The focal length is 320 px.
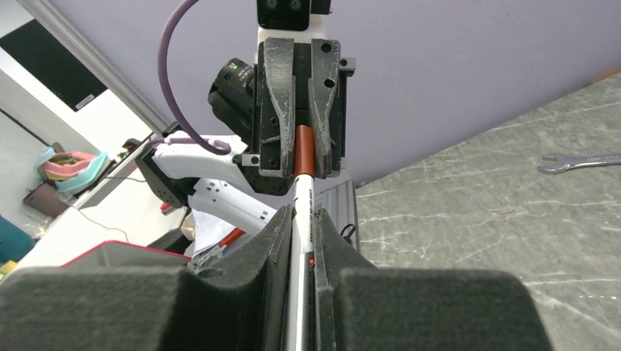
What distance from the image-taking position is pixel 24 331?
3.0 cm

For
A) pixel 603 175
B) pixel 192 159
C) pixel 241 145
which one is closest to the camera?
pixel 241 145

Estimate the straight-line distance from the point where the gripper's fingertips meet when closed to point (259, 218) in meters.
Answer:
0.40

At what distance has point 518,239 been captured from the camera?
486 millimetres

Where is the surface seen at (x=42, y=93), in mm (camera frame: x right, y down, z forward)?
(-2301, -673, 2638)

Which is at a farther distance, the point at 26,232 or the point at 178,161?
the point at 26,232

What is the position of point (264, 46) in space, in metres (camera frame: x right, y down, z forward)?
(-0.037, -0.091, 0.226)

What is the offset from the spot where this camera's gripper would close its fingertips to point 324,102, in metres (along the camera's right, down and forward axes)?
(0.011, -0.064, 0.051)

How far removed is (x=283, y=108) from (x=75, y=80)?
35.27 inches

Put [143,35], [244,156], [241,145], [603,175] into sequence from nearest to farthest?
[244,156] < [241,145] < [603,175] < [143,35]

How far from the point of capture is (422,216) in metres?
0.63

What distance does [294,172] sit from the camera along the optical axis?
163mm

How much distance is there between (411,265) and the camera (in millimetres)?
558

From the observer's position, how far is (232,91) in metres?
0.31

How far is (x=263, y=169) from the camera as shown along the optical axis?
23.2 centimetres

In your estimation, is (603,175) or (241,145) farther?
(603,175)

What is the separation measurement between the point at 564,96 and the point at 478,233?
367mm

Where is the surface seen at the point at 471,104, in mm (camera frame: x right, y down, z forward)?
(343, -155, 700)

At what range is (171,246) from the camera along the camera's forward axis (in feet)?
3.72

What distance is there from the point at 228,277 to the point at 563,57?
31.92 inches

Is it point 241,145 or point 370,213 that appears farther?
point 370,213

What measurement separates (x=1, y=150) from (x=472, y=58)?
3265 millimetres

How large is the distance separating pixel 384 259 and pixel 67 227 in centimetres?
261.0

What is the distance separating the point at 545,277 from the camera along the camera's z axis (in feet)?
1.40

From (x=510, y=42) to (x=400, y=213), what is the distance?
1.322ft

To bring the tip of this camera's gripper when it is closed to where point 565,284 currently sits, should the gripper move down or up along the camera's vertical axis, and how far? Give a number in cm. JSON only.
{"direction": "down", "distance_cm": 12.5}

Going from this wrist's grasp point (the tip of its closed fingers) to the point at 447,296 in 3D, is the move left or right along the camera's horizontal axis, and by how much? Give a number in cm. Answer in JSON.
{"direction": "right", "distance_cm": 1.9}
